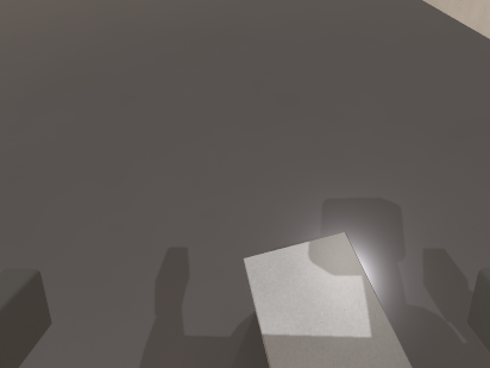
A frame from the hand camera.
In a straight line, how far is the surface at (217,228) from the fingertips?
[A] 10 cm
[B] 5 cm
A
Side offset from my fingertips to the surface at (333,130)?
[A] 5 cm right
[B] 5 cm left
A
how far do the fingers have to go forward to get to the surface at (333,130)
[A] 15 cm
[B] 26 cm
A
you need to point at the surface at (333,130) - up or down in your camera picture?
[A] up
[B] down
A
